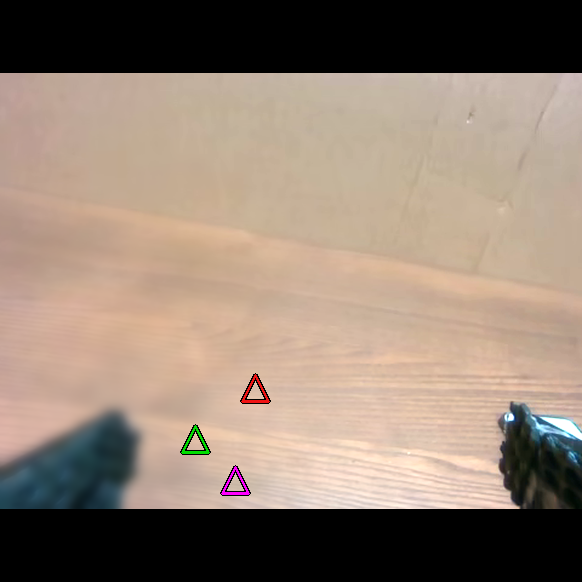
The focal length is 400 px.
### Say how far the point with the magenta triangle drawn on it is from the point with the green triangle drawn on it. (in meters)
0.044

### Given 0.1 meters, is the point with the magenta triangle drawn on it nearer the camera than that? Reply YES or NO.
NO

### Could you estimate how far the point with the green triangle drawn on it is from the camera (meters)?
0.286

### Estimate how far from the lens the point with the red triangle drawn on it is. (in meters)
0.338

